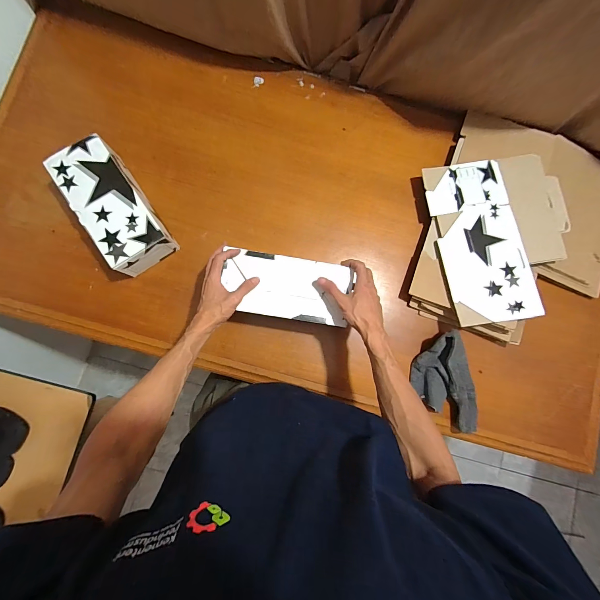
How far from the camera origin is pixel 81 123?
682 millimetres

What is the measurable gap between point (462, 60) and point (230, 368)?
2.496 ft

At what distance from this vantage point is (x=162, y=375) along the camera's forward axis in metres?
0.426

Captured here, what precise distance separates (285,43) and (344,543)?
82.3 cm

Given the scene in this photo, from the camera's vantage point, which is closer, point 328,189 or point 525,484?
point 328,189

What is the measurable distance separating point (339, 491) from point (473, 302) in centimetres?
53.8

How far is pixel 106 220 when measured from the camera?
58.1cm

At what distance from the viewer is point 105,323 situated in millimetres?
651

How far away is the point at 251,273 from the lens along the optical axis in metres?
0.589

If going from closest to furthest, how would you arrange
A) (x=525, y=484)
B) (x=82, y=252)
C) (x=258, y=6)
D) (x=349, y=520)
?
1. (x=349, y=520)
2. (x=258, y=6)
3. (x=82, y=252)
4. (x=525, y=484)

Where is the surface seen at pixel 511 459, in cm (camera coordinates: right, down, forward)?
(95.0, 71.7, 133.4)

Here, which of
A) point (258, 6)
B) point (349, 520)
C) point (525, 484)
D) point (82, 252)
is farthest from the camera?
point (525, 484)

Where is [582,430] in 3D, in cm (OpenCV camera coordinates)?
(63.7, 29.5, 67.1)

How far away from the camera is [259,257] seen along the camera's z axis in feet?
1.914

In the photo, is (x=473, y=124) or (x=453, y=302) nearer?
(x=453, y=302)

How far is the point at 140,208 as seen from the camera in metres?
0.593

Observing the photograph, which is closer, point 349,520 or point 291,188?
point 349,520

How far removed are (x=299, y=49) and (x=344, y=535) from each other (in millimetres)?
844

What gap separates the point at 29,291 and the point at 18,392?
0.213m

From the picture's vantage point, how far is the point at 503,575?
20.3 centimetres

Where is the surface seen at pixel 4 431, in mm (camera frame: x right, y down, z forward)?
(-601, 267, 604)

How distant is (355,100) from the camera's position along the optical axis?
2.385ft

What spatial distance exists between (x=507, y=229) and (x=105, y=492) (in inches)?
32.09
